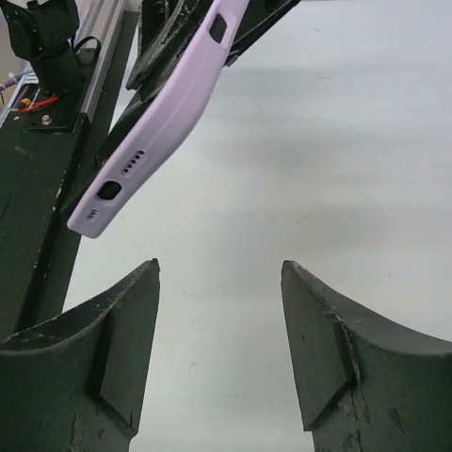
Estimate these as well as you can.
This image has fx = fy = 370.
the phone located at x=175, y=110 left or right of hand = Left.
